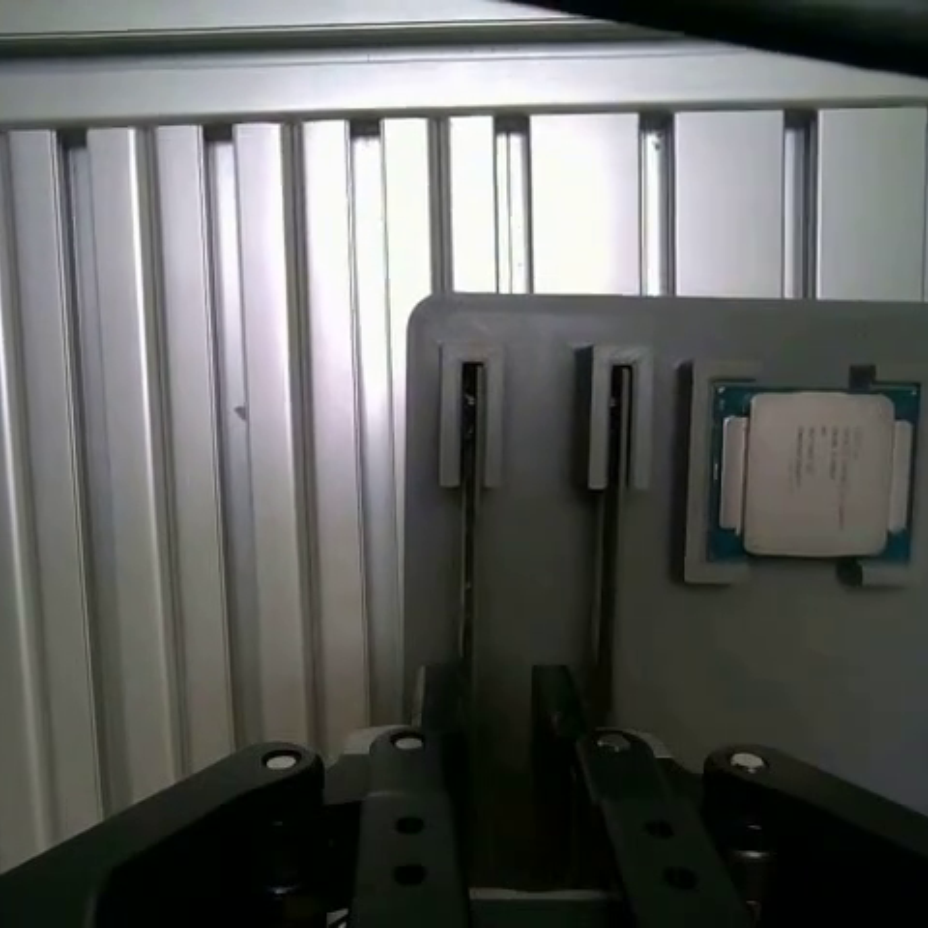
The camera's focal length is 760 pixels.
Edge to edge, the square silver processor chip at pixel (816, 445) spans 4 cm.
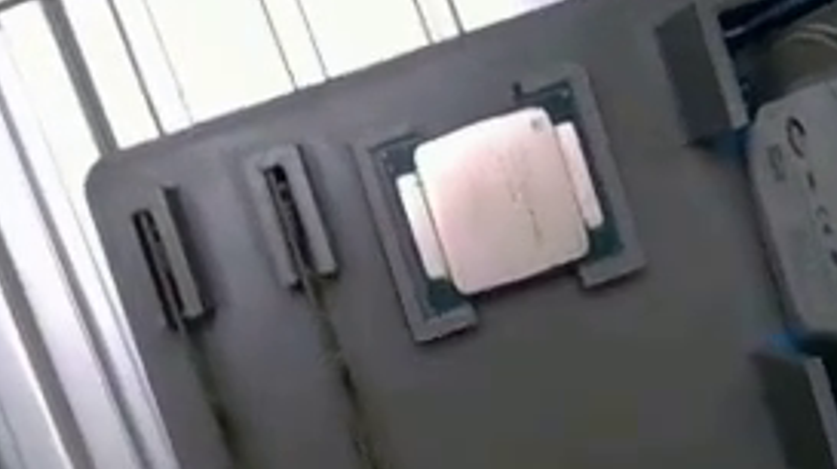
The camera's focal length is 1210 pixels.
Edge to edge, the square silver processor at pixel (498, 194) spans 5 cm.
